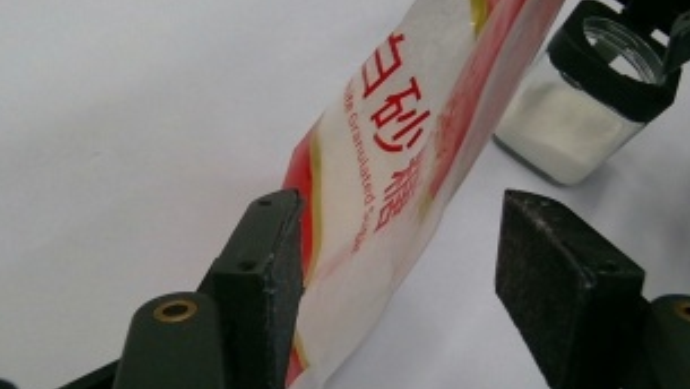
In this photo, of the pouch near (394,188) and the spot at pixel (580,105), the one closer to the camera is the pouch near (394,188).
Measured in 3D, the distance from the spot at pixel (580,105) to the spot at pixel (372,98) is 6.8 inches.
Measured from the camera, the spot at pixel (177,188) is 9.1 inches away.
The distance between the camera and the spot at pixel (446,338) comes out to 9.2 inches.
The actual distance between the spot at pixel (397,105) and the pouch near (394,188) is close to 1.1 inches.
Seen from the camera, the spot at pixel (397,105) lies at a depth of 6.0 inches.
